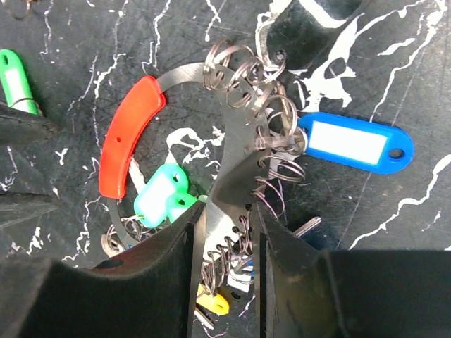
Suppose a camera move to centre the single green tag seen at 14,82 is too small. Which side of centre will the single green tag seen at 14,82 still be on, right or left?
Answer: left
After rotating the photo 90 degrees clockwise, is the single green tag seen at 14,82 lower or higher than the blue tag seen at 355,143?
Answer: higher
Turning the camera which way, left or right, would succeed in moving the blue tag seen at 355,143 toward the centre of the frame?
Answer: right
